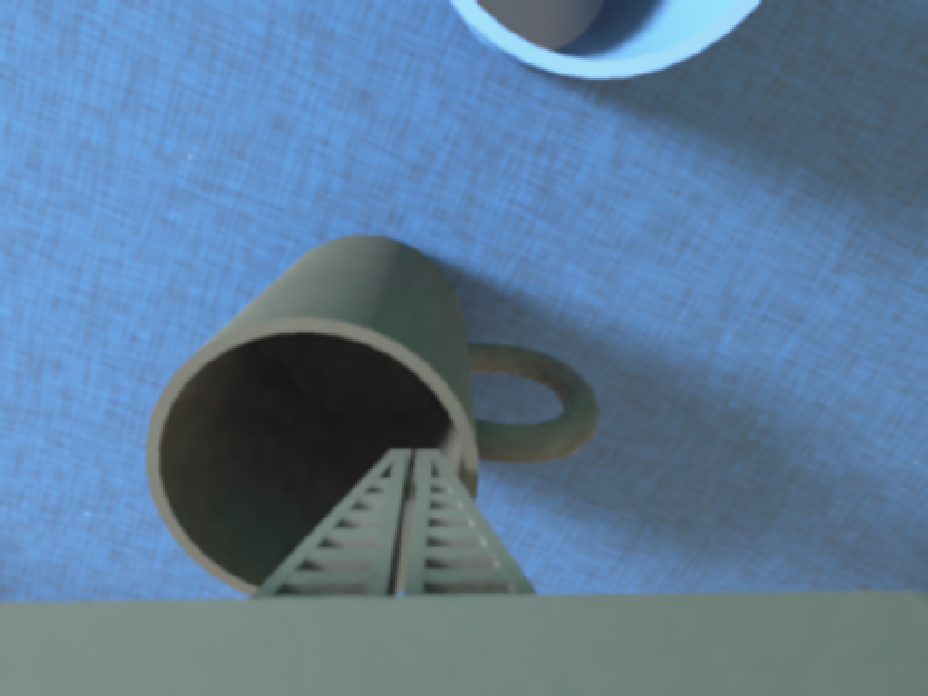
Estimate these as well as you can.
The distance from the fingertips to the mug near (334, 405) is 10.4 centimeters.
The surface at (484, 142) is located 12.0 centimeters from the end effector's fingertips.
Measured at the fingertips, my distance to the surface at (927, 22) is 21.9 centimeters.
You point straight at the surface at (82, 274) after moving 12.4 centimeters left and 1.9 centimeters up.
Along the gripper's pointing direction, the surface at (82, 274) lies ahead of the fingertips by 9.7 centimeters.
